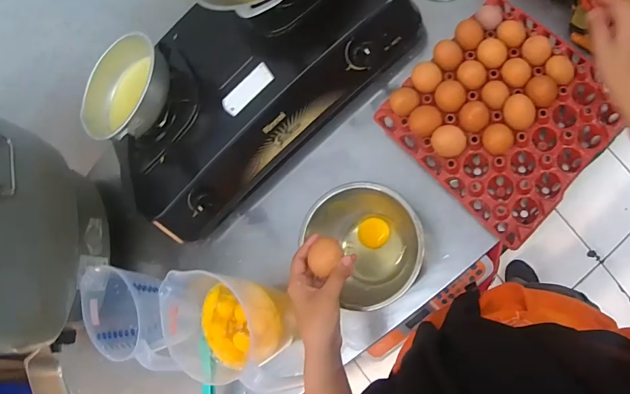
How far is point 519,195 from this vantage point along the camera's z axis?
510 millimetres

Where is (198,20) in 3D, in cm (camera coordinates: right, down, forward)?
(-23.2, -31.9, 70.8)

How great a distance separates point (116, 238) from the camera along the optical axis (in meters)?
0.866

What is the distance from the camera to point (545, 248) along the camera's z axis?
126.3cm

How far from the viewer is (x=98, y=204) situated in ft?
2.650

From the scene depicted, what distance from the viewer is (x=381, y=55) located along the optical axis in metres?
0.618

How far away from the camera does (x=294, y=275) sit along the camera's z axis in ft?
1.666

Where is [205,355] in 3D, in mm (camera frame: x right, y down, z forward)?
(-191, 262, 642)

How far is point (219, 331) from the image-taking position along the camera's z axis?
586mm

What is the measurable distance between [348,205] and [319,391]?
0.873 ft

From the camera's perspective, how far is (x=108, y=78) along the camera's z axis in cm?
67.9

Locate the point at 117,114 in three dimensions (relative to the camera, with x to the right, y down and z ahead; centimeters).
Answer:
(-37.4, -13.8, 70.1)

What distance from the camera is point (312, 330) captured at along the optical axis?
465 mm
